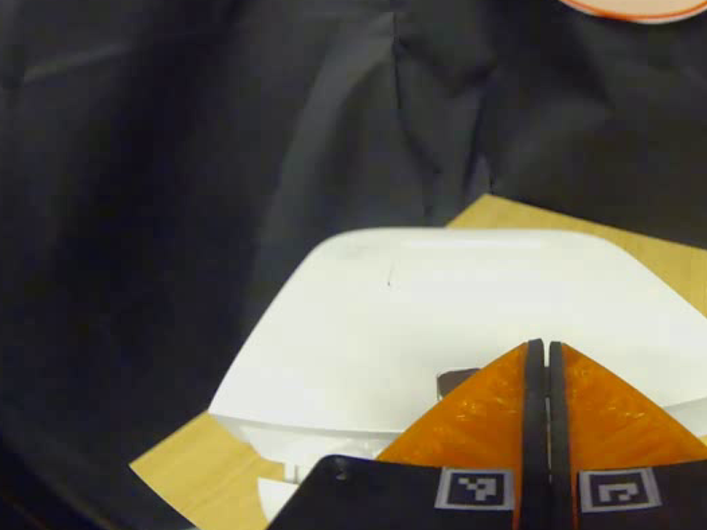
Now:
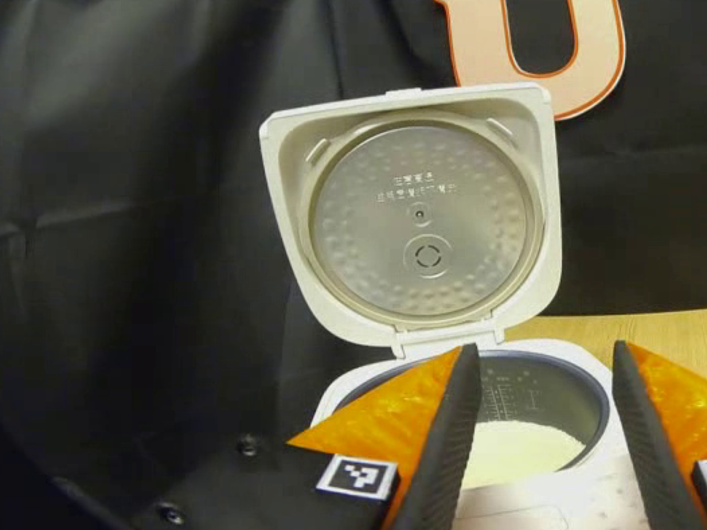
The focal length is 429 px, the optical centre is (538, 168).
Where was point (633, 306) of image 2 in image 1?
[643, 227]
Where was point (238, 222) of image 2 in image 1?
[249, 69]
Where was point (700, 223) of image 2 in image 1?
out of view
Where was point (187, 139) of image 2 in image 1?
out of view
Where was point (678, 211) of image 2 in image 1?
out of view
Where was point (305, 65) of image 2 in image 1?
out of view
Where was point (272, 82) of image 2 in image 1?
out of view
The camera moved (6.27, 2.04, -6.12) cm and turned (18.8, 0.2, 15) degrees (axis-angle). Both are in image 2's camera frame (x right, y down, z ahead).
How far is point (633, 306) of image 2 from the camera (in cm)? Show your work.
In image 1: (643, 227)
Lens distortion: too large to triangulate
Depth by eye ≈ 70.3 cm
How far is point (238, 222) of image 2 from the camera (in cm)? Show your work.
In image 1: (249, 69)
Lens distortion: too large to triangulate
Depth by eye ≈ 59.5 cm
